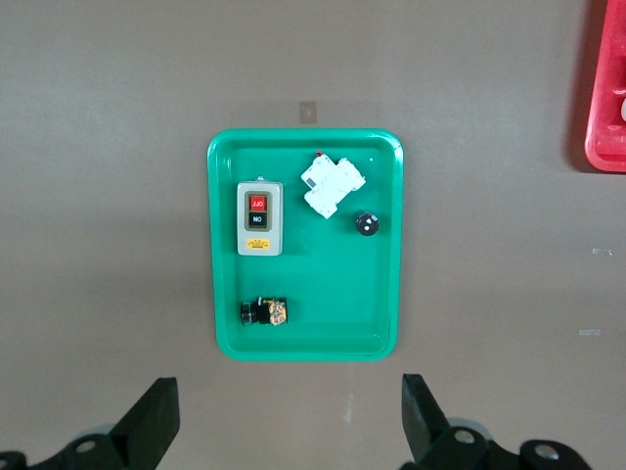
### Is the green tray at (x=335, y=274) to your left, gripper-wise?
nope

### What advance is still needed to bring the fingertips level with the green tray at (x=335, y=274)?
0.398 meters

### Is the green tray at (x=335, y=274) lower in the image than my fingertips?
nope

